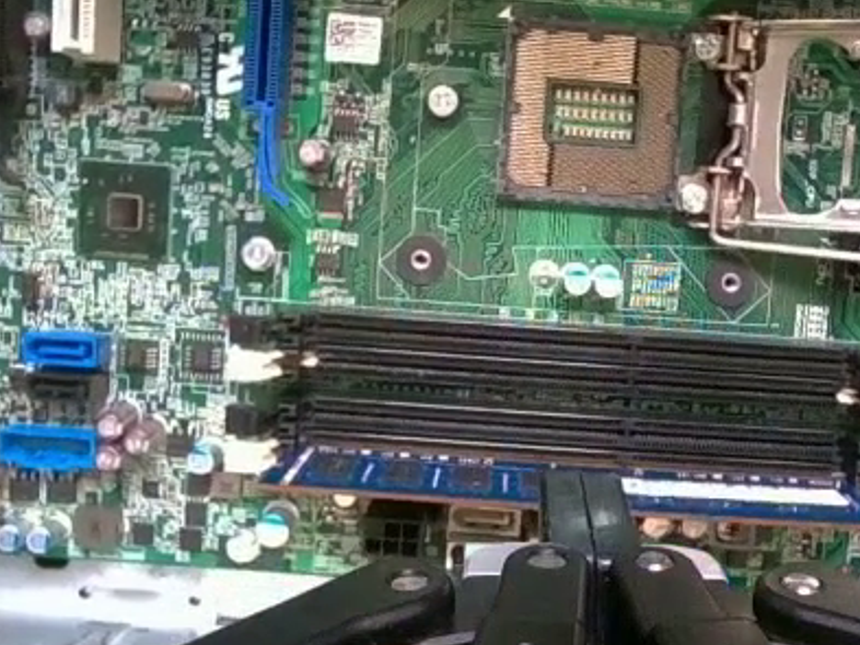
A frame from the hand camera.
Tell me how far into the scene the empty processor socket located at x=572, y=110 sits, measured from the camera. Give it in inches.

8 inches

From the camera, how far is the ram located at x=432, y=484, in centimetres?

19 centimetres

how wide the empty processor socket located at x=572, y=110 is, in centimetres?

4 centimetres

